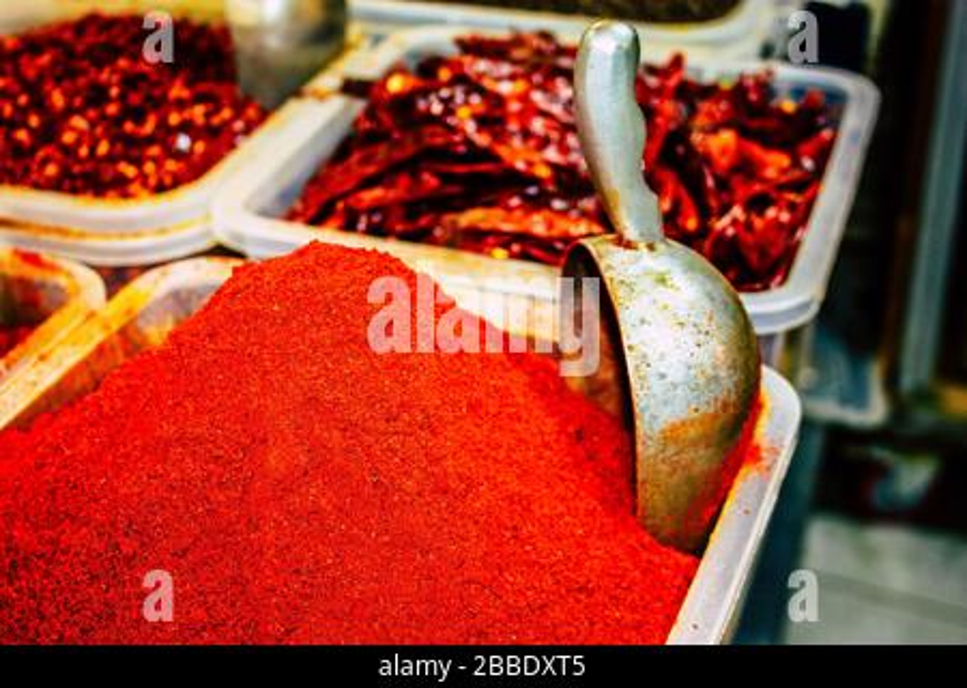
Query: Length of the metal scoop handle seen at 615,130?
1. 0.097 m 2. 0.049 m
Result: 1. 0.097 m
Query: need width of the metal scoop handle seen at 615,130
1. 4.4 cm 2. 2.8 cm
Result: 2. 2.8 cm
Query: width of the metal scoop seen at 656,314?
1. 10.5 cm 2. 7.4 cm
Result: 2. 7.4 cm
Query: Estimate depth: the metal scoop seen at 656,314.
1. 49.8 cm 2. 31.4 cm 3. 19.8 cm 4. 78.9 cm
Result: 4. 78.9 cm
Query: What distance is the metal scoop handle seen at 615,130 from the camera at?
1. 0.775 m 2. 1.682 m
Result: 1. 0.775 m
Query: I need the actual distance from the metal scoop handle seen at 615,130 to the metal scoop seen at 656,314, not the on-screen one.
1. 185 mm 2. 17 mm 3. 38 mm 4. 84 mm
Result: 4. 84 mm
